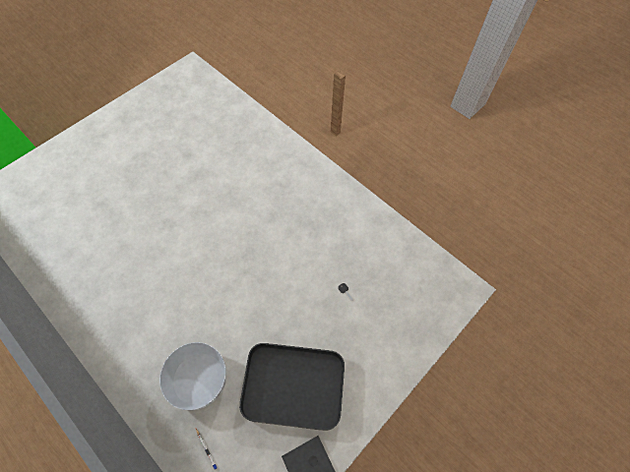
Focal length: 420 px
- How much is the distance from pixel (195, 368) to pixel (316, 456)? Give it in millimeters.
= 368
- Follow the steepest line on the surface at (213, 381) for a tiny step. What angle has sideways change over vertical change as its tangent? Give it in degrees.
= 90
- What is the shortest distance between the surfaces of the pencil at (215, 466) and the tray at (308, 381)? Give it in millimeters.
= 105
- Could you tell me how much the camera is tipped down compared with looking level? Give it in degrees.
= 63
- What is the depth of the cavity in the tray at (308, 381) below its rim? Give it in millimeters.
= 36
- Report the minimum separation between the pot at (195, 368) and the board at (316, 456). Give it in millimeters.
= 201
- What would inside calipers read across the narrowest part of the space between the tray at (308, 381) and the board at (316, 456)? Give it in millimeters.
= 12
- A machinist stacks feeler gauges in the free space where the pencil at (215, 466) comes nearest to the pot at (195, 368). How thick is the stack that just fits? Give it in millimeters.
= 44
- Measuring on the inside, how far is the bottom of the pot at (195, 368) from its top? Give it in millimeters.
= 62
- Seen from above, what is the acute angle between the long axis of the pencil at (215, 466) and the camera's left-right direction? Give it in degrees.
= 56
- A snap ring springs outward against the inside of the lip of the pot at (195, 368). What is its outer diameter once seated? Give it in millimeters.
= 153
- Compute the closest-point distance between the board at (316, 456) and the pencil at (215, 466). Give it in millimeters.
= 149
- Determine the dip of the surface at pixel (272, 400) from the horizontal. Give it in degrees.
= 0
